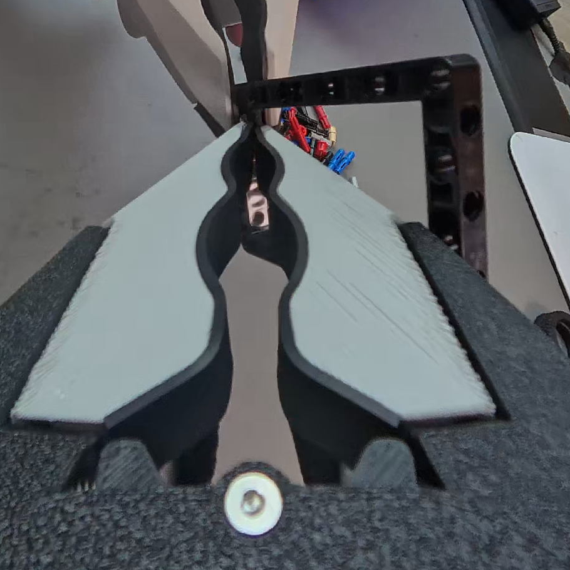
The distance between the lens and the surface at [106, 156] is 237mm.
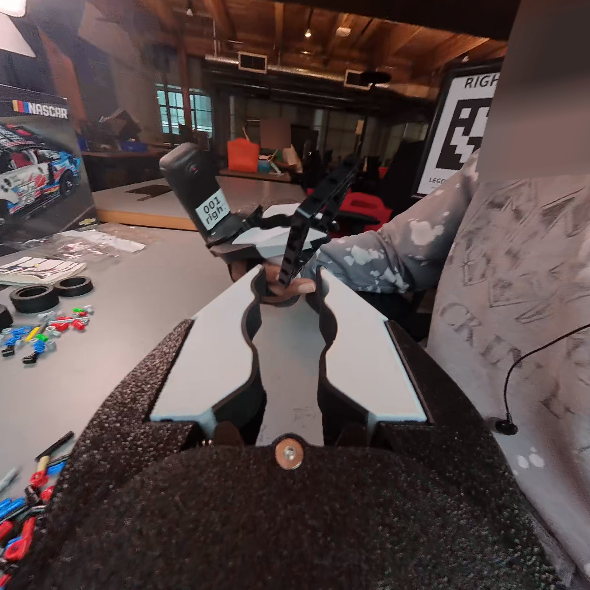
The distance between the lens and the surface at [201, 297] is 400mm.
